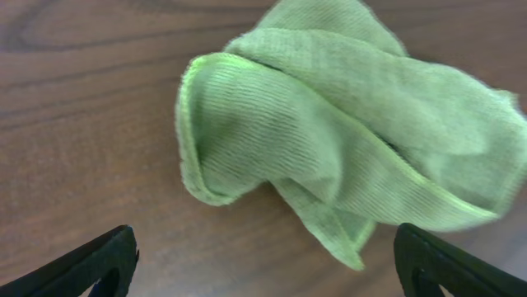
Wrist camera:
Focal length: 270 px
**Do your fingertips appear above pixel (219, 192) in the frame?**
no

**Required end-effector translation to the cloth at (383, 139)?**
right: 68mm, up: 13mm and forward: 66mm

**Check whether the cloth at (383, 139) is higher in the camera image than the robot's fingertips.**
yes

